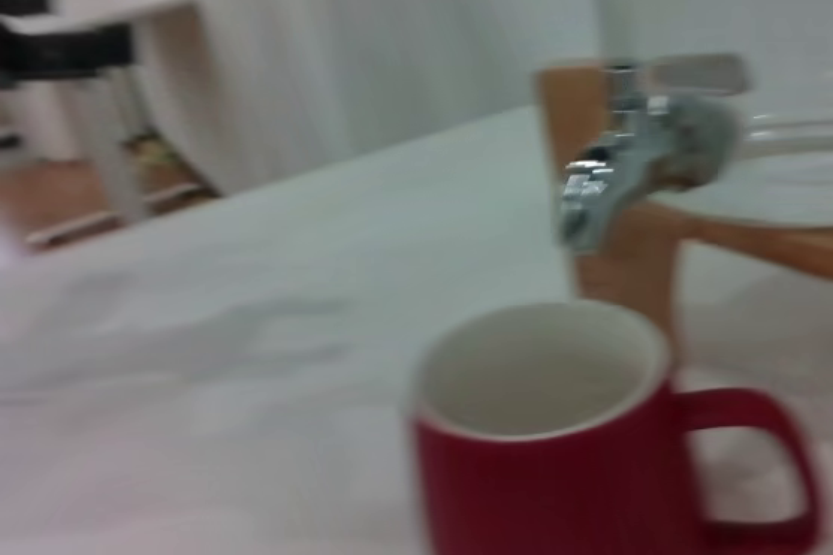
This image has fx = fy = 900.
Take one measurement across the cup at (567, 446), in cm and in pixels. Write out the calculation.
Physical size ≈ 12.6 cm
Opposite edges: (416, 446), (808, 446)
Apparent size = 808 − 416 = 392 px
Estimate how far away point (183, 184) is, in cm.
280.3
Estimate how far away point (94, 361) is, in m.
0.51
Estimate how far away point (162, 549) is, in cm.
35.8
